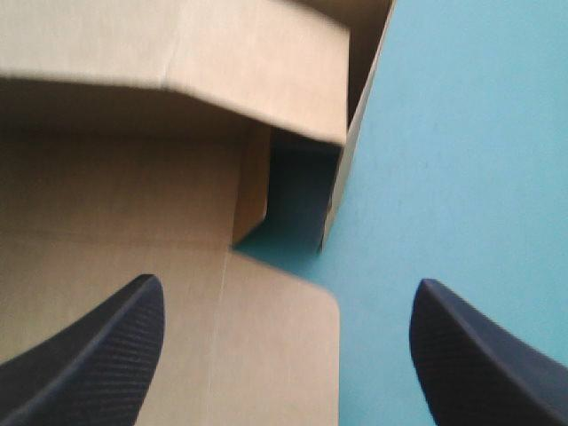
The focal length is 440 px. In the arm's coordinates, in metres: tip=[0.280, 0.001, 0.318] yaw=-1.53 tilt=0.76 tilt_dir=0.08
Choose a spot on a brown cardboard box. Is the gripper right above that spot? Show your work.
Brown cardboard box: pixel (90, 197)
Going straight down, the gripper lands at: (292, 353)
Gap right in the image ≈ -0.181 m
Gap up in the image ≈ 0.126 m
Image right, in the arm's axes = (cos(yaw), sin(yaw)) = (cos(-1.53), sin(-1.53)) = (0.041, -0.999)
Image up, in the arm's axes = (-sin(yaw), cos(yaw)) = (0.999, 0.041)
Move = gap right × image right + gap up × image up = -0.181 × (0.041, -0.999) + 0.126 × (0.999, 0.041) = (0.118, 0.186) m
Goal = tip + move = (0.280, 0.001) + (0.118, 0.186) = (0.398, 0.187) m
Distance to move = √(0.118² + 0.186²) = 0.220 m
Lined up (within 0.02 m)? 0.220 ≥ 0.02, so no
